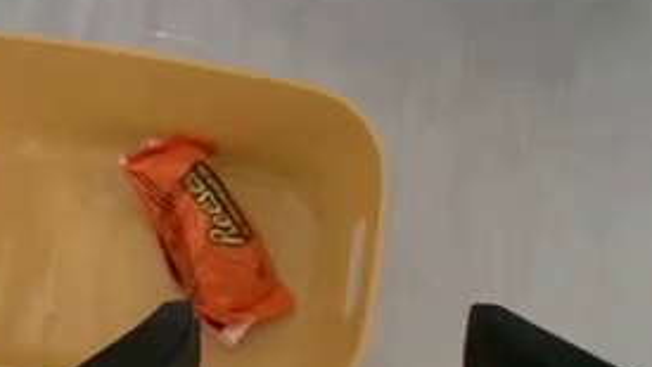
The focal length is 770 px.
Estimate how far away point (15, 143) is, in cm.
28.6
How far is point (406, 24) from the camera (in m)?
0.325
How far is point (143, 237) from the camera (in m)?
0.282
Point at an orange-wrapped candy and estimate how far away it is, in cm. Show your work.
Pixel: (209, 237)
Edges: (156, 140), (253, 324)
Size in the image = √((253 - 156)² + (324 - 140)²) = 208 px
Actual size ≈ 7.2 cm
Depth = focal length × actual size / size in the image = 770 × 7.2 / 208 = 26.7 cm
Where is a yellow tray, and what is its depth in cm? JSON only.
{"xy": [8, 271], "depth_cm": 27.6}
